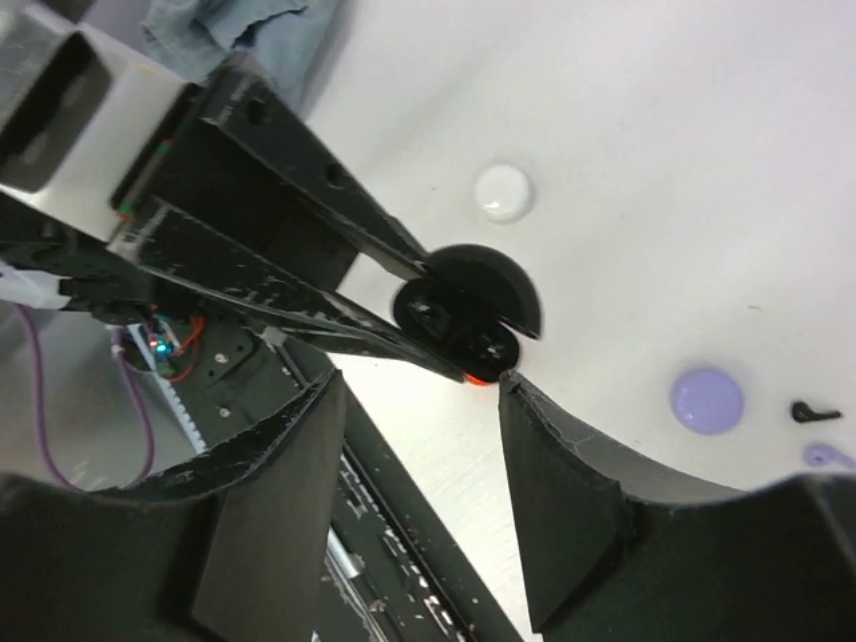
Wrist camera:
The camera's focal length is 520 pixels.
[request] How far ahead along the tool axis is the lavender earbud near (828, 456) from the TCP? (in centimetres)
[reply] Looks like 7.7 centimetres.
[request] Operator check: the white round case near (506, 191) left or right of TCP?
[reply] For the white round case near (506, 191), it's right.
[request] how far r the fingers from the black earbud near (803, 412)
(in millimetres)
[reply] Close to 364 millimetres.
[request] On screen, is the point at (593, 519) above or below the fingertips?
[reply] The point at (593, 519) appears below the fingertips in the photo.
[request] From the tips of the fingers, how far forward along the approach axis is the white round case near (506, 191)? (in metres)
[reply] Looks like 0.291 metres.
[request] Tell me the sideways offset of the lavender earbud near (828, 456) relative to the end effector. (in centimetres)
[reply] That's 29.1 centimetres right.
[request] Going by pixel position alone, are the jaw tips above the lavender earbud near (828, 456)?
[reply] Yes.
